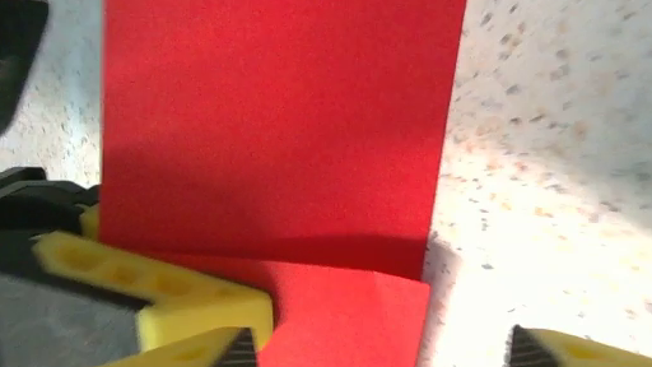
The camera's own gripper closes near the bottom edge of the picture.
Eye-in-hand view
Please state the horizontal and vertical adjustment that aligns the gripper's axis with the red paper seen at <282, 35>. The sideways and vertical offset from the gripper's axis to the red paper seen at <282, 35> is 0.027 m to the left and 0.045 m up.
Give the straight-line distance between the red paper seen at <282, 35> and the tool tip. Distance from the claw tips to the red paper seen at <282, 35> is estimated at 0.085 m.
